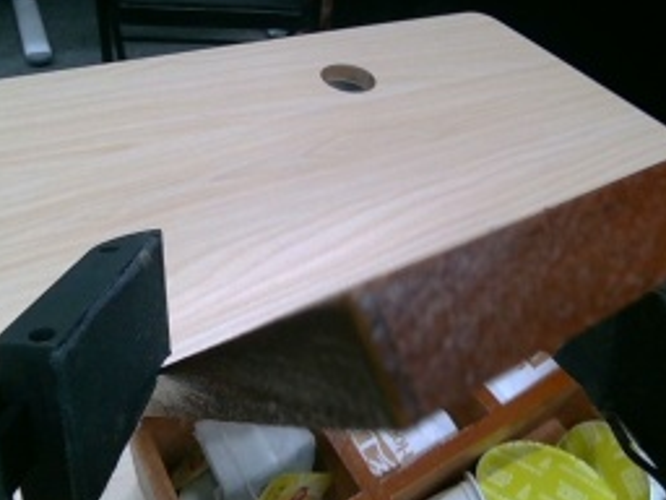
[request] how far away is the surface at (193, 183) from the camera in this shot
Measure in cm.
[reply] Approximately 37.2 cm.
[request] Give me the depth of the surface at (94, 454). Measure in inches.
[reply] Approximately 2.9 in.
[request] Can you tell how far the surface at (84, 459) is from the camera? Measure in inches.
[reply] Approximately 2.8 in.
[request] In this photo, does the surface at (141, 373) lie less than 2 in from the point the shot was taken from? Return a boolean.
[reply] False
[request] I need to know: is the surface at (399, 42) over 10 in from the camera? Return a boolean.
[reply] True
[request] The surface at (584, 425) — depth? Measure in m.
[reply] Approximately 0.244 m.
